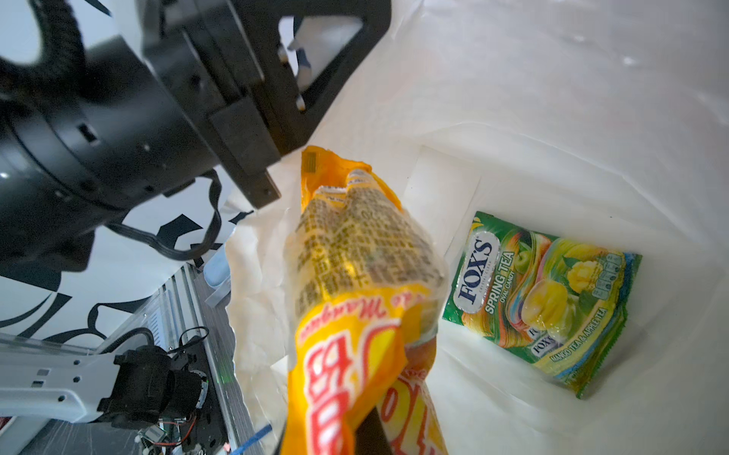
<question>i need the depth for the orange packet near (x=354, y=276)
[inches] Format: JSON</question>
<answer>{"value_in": 2.8}</answer>
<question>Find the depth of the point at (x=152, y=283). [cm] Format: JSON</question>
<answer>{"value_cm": 63.3}</answer>
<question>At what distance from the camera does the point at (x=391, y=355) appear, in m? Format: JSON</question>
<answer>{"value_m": 0.063}</answer>
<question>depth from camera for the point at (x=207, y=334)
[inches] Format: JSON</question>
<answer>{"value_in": 19.3}</answer>
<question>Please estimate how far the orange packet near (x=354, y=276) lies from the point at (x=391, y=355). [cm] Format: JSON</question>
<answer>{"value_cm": 2.1}</answer>
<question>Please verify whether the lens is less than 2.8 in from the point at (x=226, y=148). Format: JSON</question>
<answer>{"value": false}</answer>
